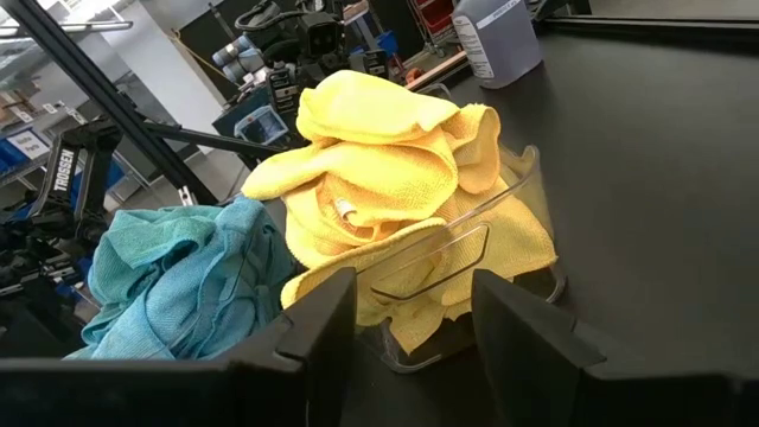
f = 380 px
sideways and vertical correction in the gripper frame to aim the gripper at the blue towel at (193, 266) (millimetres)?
Shift 167 millimetres to the left and 96 millimetres down.
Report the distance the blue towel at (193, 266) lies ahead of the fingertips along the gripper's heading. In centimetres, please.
About 18.7 centimetres, forward only.
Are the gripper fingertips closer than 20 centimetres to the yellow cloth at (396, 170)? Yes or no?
Yes
